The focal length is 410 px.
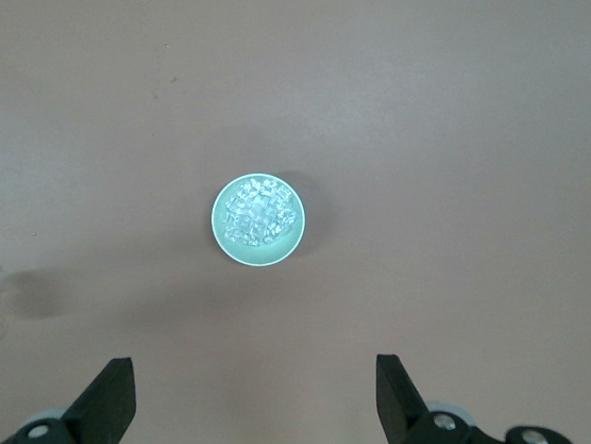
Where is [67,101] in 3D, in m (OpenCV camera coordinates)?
(-0.350, -0.185, 0.613)

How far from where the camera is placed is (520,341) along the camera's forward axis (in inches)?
26.33

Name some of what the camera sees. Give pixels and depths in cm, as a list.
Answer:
- ice bowl (260, 220): 61.8 cm

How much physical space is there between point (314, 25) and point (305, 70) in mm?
66

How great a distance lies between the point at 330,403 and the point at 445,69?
554mm

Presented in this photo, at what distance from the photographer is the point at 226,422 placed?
2.269 ft

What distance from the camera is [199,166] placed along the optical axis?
0.628 meters

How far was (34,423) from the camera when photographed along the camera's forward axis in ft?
0.340

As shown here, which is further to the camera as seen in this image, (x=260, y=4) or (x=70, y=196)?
(x=70, y=196)

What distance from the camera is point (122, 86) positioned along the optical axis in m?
0.610

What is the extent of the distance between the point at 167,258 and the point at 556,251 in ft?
1.998

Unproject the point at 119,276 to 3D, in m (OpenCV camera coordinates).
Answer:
(-0.284, 0.087, 0.654)

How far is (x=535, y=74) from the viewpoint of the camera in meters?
0.607

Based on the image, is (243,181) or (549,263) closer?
(243,181)

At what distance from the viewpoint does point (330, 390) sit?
0.682 meters

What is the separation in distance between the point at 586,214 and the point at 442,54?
0.329 m

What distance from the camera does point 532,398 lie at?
68.4 centimetres
